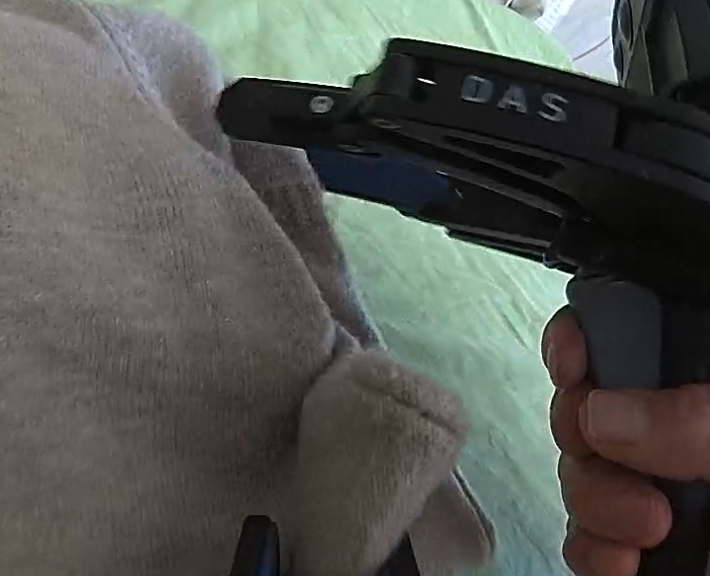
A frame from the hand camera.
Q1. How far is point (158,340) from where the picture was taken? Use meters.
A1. I'd estimate 0.136 m.

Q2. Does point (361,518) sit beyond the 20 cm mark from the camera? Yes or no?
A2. No.

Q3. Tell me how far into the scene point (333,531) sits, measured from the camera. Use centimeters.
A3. Roughly 11.0 cm.

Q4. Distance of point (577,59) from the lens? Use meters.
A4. I'd estimate 1.240 m.

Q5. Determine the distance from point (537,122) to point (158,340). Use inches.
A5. About 3.7 in apart.

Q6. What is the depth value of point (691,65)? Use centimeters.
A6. Point (691,65) sits about 12.0 cm away.

